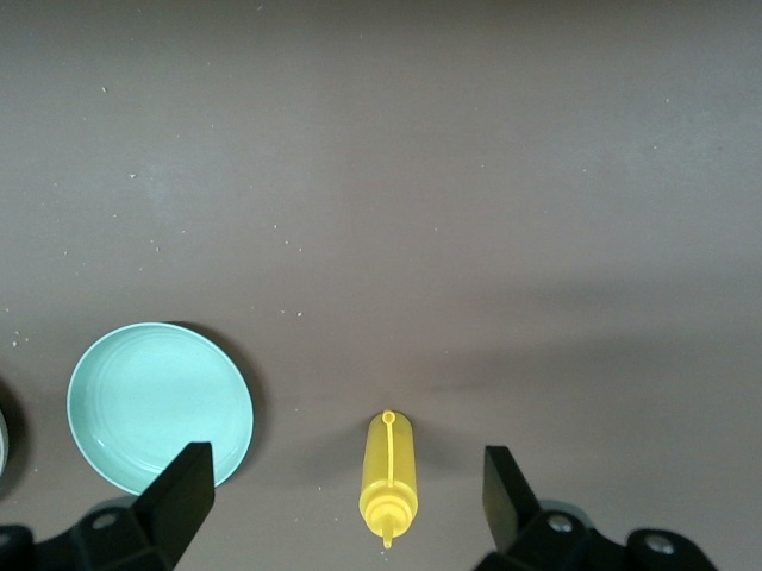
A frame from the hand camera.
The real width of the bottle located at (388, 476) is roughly 4.8 centimeters.
